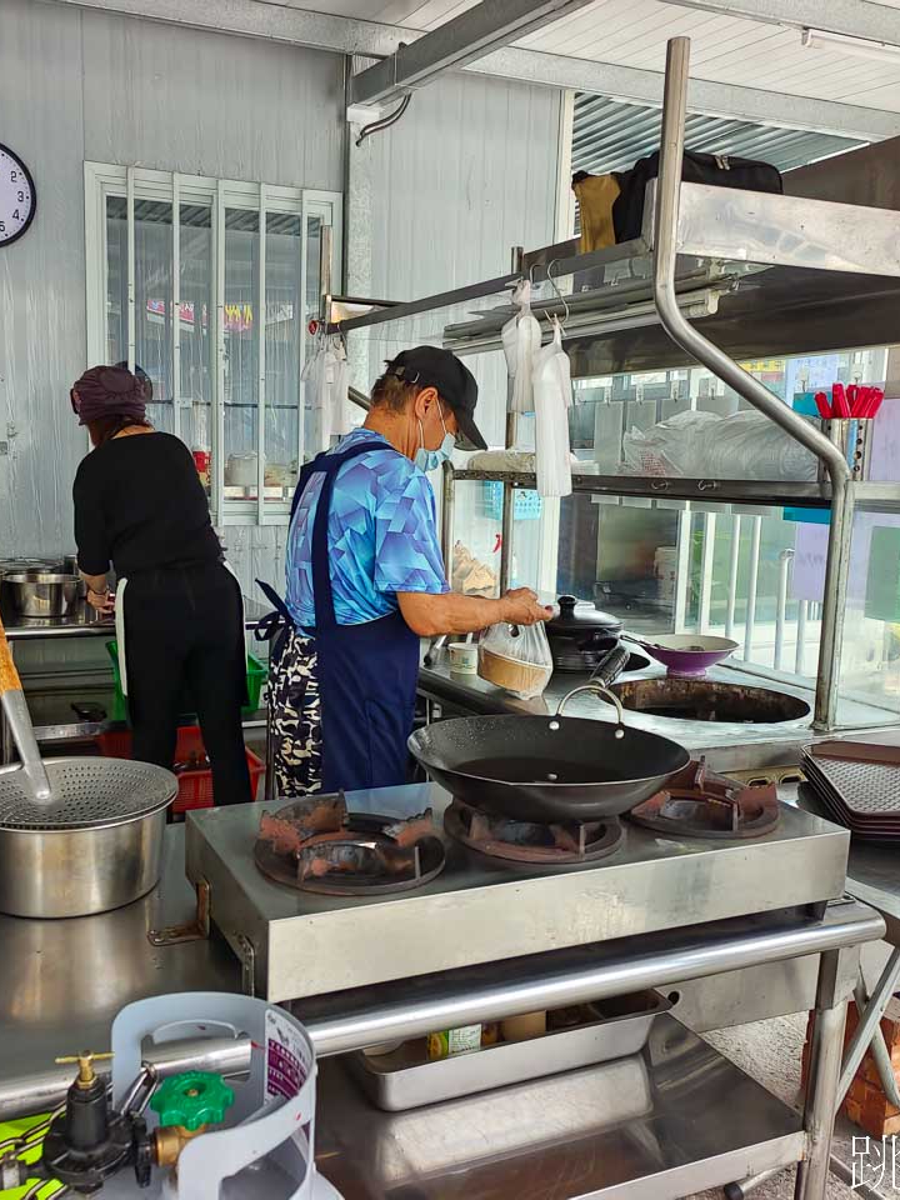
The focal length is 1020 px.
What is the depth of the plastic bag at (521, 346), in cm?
233.4
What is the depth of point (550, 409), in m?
2.291
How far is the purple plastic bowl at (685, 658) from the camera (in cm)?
271.9
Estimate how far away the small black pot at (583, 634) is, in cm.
288.3
